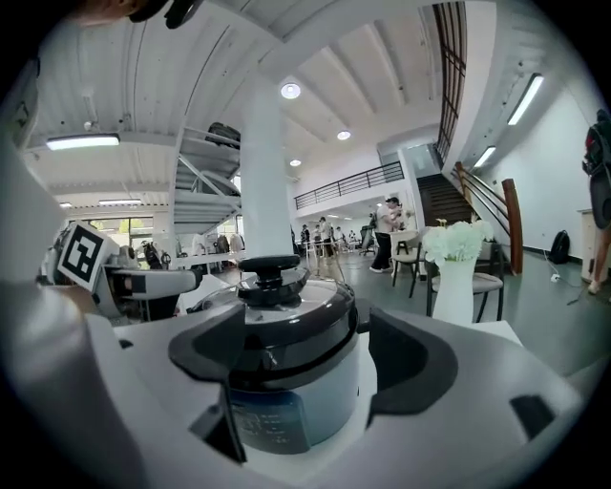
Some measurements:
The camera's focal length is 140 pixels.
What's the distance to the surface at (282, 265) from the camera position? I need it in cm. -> 19.7 centimetres.
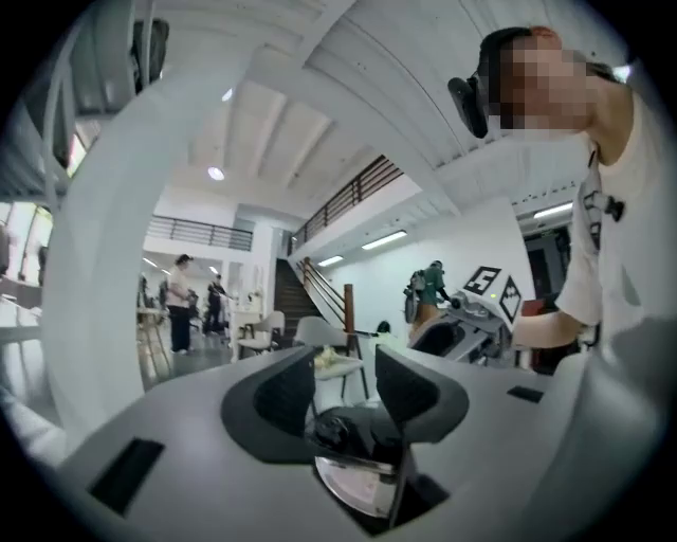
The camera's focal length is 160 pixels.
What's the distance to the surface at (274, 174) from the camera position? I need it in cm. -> 572.6 centimetres.
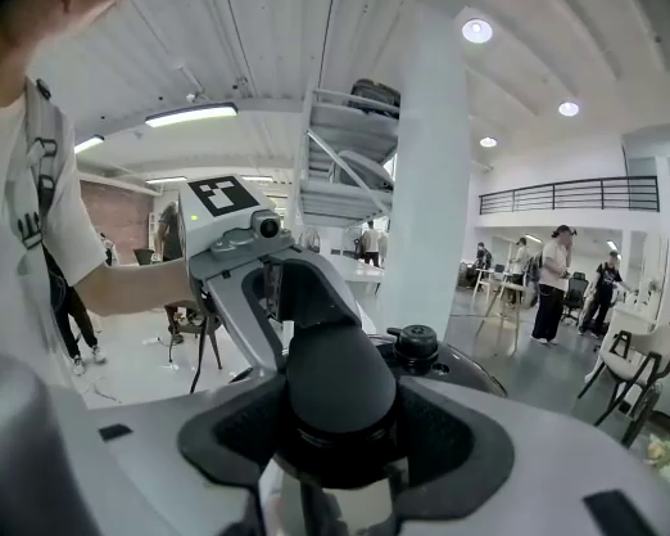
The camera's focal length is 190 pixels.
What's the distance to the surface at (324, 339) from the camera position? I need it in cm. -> 12.5 centimetres.
